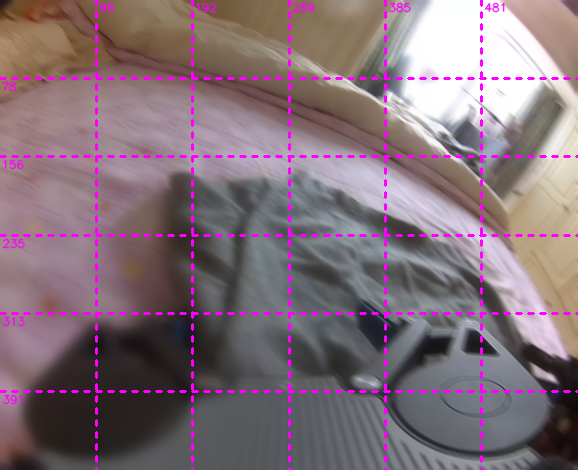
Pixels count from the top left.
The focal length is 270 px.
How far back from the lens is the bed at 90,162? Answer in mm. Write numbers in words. One hundred seventy-two millimetres
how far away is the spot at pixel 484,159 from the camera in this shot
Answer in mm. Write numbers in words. One thousand seven hundred forty-five millimetres
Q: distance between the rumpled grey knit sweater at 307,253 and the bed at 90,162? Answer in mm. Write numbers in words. One hundred ninety-three millimetres
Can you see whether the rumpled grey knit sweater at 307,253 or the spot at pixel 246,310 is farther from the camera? The rumpled grey knit sweater at 307,253
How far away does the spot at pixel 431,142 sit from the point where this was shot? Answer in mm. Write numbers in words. Six hundred fifty-nine millimetres
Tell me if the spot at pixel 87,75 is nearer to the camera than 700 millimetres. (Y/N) Y
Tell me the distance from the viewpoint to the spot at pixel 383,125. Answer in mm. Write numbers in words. Five hundred eighty-two millimetres
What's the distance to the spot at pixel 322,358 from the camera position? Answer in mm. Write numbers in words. One hundred thirty-four millimetres
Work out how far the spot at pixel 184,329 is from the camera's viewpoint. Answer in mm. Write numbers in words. One hundred six millimetres
